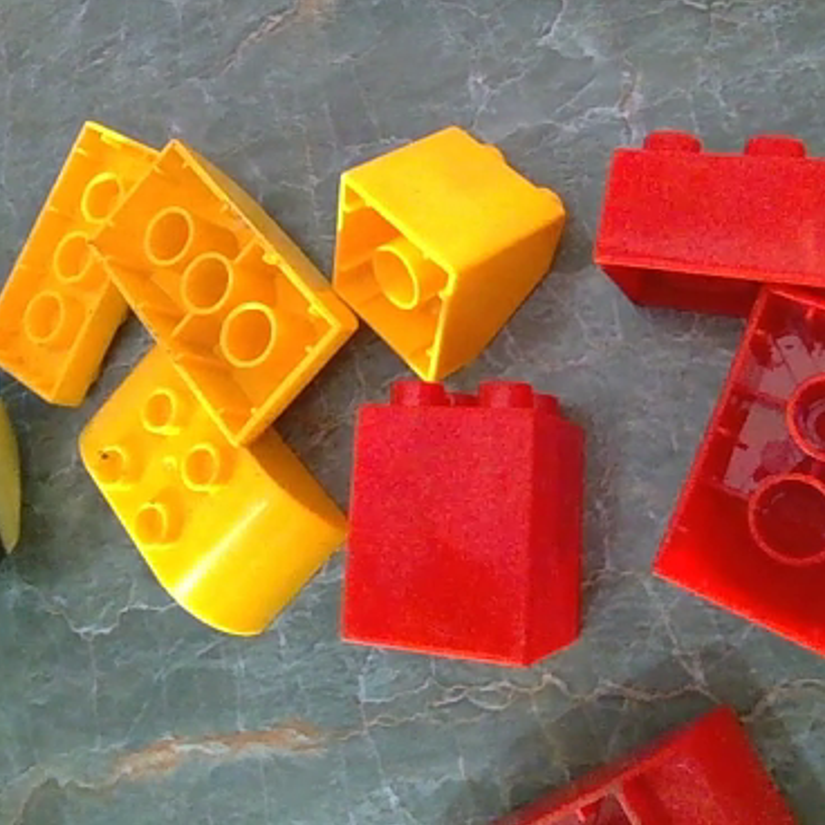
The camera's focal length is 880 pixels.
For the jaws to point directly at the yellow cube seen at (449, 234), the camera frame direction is up.
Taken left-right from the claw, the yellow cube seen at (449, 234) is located 0.2 in to the right.
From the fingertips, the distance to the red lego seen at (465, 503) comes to 1.8 in.
